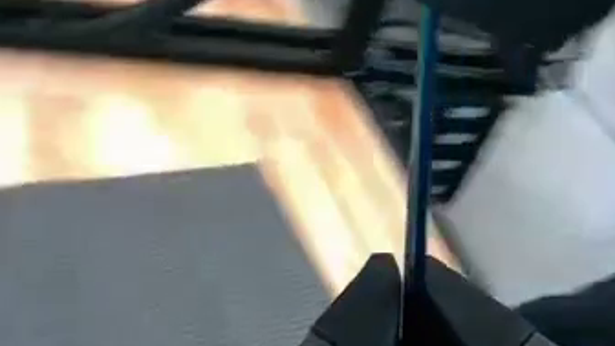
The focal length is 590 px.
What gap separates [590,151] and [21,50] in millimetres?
2091

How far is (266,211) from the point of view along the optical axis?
44.2 cm

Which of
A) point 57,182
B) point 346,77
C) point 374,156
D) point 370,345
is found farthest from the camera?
point 346,77

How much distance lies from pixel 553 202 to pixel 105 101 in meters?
1.657

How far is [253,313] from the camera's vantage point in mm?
370

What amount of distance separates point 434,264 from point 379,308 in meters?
0.022

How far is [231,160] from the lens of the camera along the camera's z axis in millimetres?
475

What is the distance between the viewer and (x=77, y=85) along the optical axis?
19.58 inches

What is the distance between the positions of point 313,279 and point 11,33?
0.328 meters

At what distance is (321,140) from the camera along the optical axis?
0.531m

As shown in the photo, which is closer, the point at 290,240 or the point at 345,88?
the point at 290,240

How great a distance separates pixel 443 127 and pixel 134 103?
396 millimetres

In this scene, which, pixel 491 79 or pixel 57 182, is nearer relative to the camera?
pixel 57 182

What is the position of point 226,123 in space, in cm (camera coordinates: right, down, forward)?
(-6.9, -4.2, 51.2)

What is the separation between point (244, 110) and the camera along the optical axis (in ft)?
1.751

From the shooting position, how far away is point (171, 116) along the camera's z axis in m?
0.499

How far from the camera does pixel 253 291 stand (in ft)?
1.259

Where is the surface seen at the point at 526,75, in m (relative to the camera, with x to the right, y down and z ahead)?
(0.281, -0.124, 0.743)

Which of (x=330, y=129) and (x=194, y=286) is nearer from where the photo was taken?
(x=194, y=286)

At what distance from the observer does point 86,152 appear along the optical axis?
0.440 meters

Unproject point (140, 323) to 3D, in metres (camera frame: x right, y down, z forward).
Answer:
(-0.095, 0.086, 0.346)

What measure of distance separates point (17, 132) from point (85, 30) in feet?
0.448

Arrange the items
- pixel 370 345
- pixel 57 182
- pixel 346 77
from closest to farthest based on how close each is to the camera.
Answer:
1. pixel 370 345
2. pixel 57 182
3. pixel 346 77
